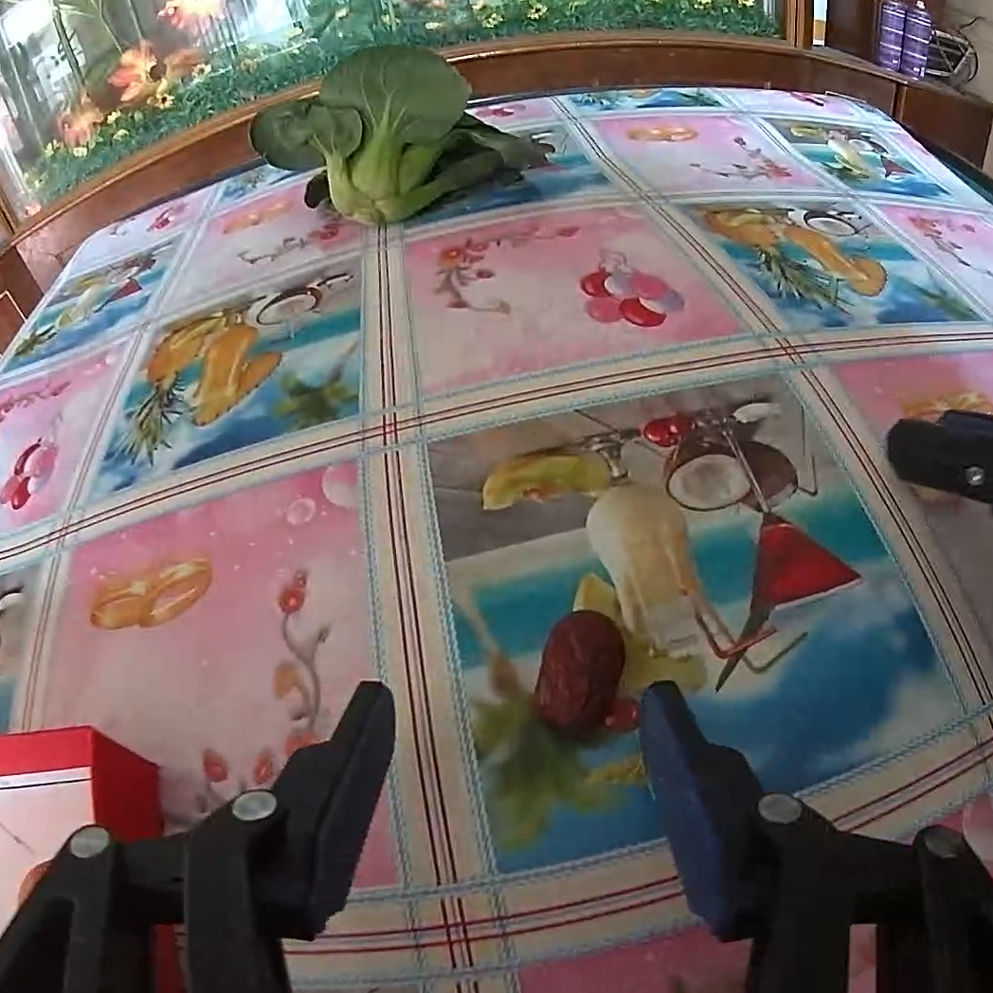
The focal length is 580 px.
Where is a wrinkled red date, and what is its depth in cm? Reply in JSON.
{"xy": [580, 672], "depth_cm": 12.4}
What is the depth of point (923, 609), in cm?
13.3
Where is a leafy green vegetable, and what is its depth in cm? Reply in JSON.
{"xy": [390, 133], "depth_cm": 24.3}
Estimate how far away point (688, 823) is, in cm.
7.9
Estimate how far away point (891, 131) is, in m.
0.346
